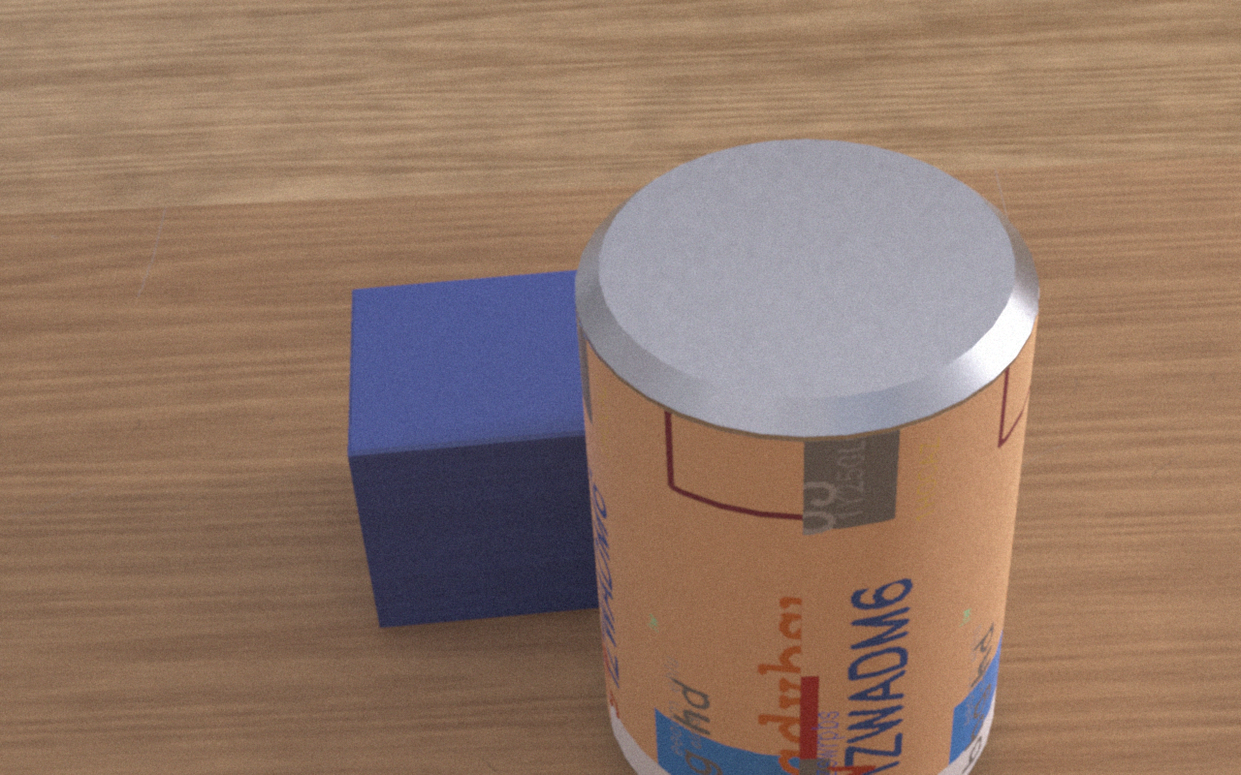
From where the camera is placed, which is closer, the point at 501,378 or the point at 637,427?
the point at 637,427

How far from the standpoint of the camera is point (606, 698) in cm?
40.7

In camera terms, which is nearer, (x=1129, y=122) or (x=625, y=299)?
(x=625, y=299)

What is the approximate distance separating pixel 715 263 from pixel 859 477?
44mm

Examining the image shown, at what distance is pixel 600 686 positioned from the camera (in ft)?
1.34

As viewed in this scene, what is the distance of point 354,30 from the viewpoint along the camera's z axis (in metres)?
1.87

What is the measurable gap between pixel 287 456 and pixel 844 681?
0.548 ft

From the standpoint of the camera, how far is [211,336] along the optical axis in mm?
496

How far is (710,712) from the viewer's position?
355mm

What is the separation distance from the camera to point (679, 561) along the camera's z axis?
334 millimetres

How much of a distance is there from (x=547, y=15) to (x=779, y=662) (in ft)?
5.20

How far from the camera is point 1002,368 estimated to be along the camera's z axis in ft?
1.03

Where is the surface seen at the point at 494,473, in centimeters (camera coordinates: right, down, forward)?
(-2.4, 1.6, 39.7)

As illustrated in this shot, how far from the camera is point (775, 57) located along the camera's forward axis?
1807 mm

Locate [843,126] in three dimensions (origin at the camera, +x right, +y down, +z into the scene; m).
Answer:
(0.185, -0.217, 1.725)

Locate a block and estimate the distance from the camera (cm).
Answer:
(471, 449), 39.2 cm

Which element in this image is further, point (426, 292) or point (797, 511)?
point (426, 292)

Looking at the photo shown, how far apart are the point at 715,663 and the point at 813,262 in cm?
6.9
